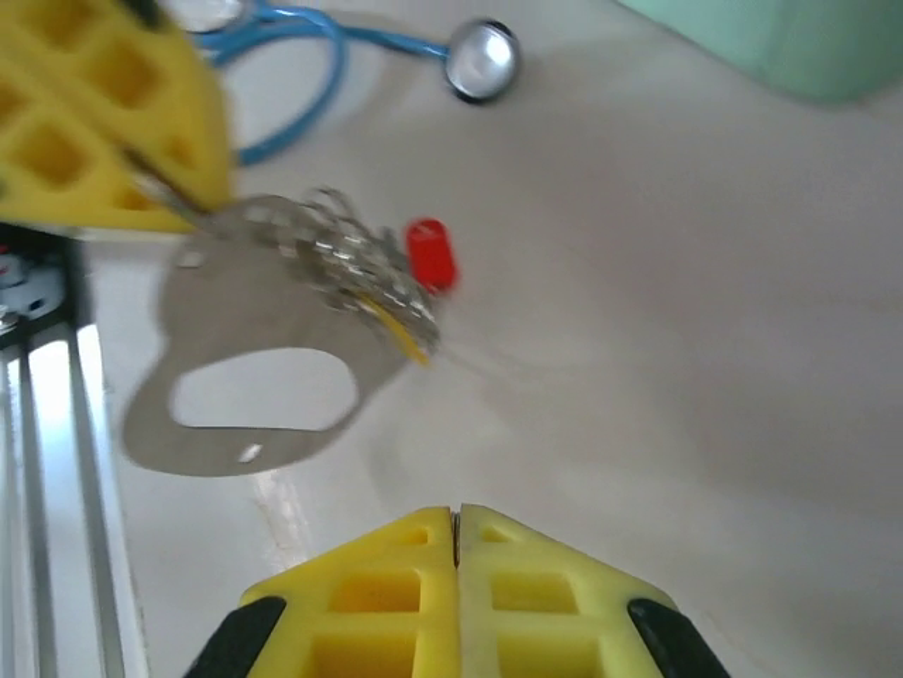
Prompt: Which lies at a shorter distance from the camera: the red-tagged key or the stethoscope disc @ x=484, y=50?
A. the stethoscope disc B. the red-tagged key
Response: B.

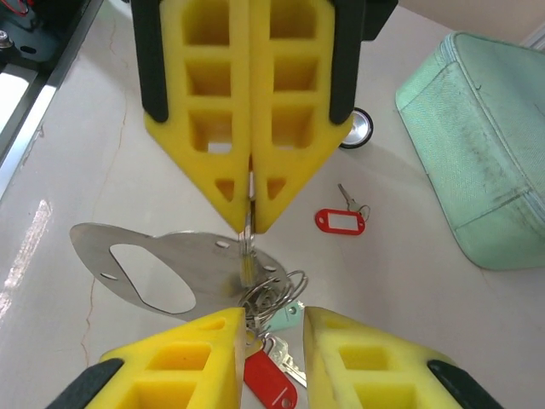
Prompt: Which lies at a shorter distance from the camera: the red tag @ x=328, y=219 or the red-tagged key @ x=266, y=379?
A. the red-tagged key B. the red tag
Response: A.

